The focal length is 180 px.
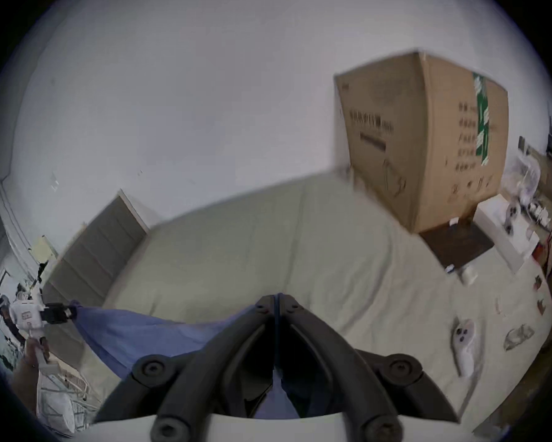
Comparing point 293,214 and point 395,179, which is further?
point 293,214

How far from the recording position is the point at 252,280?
494 mm

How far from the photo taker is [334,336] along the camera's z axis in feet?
0.205

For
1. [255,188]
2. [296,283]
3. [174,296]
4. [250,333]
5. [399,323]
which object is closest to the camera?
[250,333]

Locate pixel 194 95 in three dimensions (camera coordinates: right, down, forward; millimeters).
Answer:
(-414, -643, 682)

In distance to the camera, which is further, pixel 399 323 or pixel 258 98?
pixel 258 98

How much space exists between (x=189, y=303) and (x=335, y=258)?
474 millimetres

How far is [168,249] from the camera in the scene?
2.597ft

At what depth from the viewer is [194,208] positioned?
3.540ft

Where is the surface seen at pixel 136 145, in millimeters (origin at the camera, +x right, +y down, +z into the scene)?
(-860, -478, 798)

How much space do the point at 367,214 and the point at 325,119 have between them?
54.9 centimetres

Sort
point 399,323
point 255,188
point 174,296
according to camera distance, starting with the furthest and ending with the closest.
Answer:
point 255,188
point 174,296
point 399,323

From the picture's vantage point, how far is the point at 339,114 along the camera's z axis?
2.518ft

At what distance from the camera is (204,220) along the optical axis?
2.961ft

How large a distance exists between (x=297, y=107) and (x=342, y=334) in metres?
0.918

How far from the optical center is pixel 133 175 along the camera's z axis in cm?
91.2

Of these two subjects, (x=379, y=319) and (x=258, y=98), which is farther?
(x=258, y=98)

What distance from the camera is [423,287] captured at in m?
0.306

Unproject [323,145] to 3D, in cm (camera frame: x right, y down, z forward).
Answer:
(25.2, -40.8, 86.7)

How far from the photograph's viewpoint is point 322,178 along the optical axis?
34.52 inches

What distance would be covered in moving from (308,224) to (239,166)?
54.6cm

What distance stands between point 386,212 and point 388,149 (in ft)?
0.719

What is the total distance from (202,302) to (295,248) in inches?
13.44
